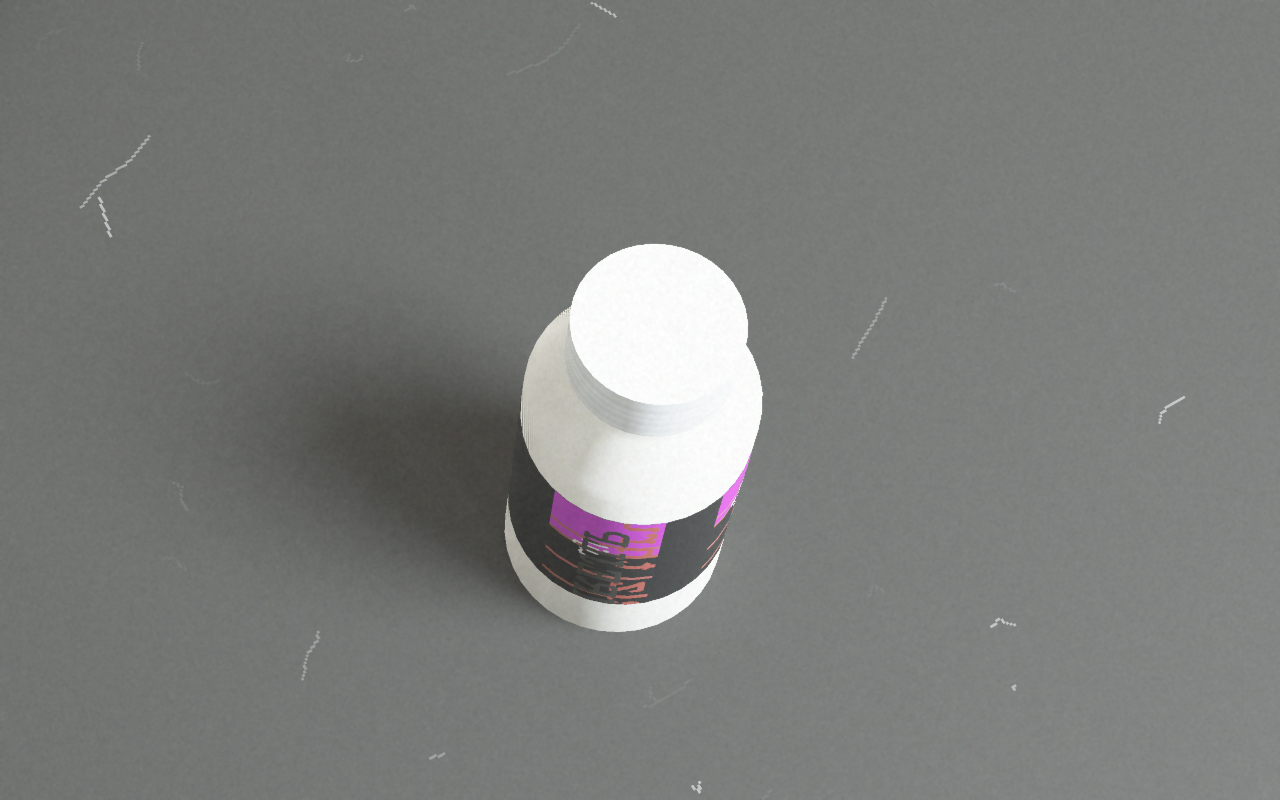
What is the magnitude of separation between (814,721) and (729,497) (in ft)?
0.194

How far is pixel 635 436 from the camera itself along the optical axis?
1.679ft

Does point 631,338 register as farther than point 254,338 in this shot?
No

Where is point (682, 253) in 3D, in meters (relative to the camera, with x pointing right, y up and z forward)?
(0.007, 0.025, 0.511)

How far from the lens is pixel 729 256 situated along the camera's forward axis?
0.616m

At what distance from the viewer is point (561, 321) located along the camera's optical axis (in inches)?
20.79

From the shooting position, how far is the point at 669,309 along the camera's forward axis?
1.662 ft

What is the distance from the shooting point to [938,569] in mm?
591

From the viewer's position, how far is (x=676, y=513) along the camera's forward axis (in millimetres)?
528

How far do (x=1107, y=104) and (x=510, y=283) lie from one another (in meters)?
0.135

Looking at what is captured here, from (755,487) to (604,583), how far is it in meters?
0.051

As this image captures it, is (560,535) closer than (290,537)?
Yes

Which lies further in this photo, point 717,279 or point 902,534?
point 902,534

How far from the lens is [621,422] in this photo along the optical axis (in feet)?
1.667

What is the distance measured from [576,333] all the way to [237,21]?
0.525ft

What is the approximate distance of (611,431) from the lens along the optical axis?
51.2cm

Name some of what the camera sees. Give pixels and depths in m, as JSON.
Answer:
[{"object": "bottle", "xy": [632, 440], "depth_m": 0.512}]

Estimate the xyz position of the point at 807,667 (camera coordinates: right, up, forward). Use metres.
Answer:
(0.032, -0.051, 0.580)
